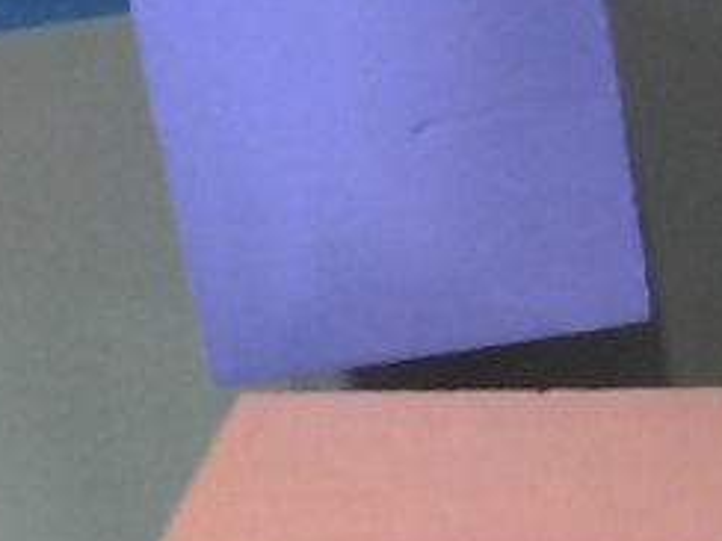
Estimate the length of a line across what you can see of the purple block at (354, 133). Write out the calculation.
Real size ≈ 5.9 cm
Endpoints: (168, 163), (618, 91)
Size in pixels = √((618 − 168)² + (163 − 91)²) = 456 px
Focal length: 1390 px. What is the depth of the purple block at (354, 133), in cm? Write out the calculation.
Depth = focal length × real size ÷ size in pixels = 1390 × 5.9 ÷ 456 = 18.0 cm
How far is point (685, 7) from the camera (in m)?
0.233
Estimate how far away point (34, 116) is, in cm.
24.4
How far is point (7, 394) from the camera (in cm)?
25.3
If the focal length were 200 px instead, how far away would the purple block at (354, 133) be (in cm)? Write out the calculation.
Depth = focal length × real size ÷ size in pixels = 200 × 5.9 ÷ 456 = 2.6 cm
